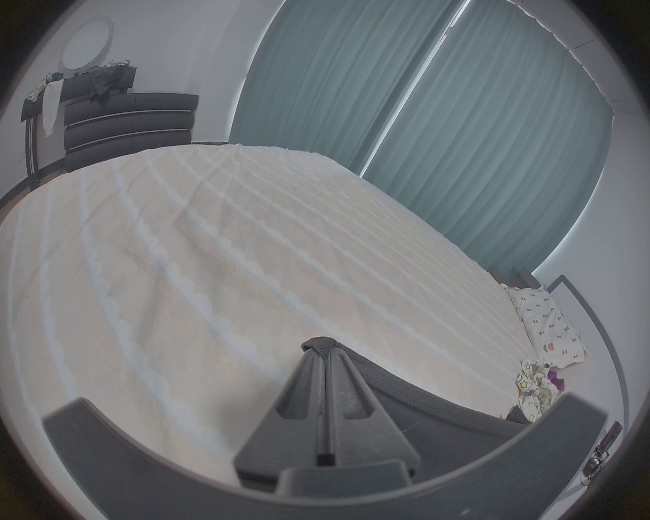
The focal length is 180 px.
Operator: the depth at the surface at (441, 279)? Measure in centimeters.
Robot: 45 cm.
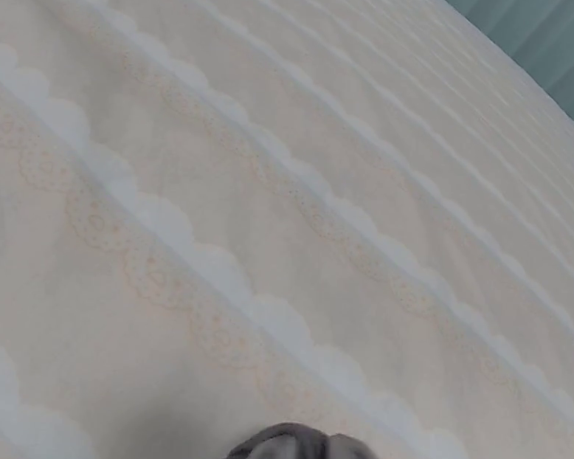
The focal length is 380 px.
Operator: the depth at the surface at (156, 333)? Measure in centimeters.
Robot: 11 cm.
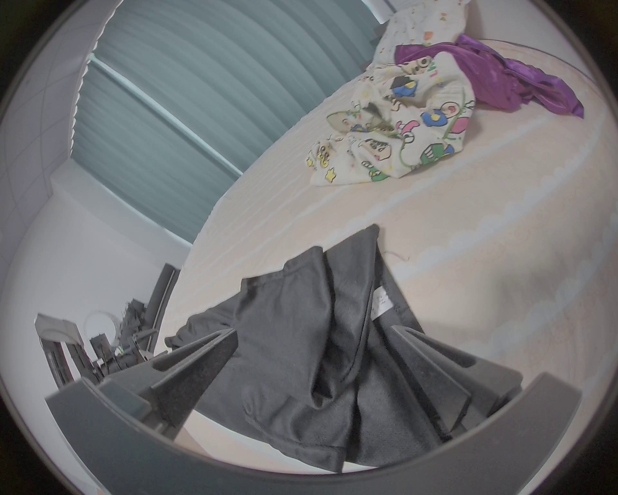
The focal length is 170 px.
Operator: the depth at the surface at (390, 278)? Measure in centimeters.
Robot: 13 cm.
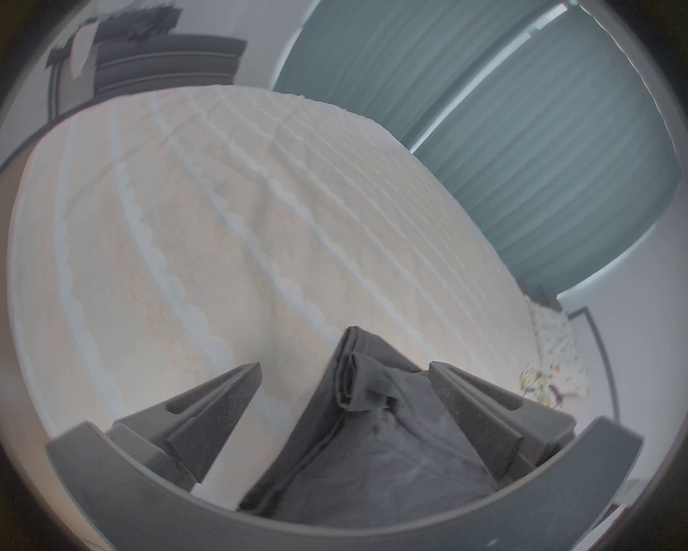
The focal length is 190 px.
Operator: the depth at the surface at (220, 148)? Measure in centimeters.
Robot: 19 cm.
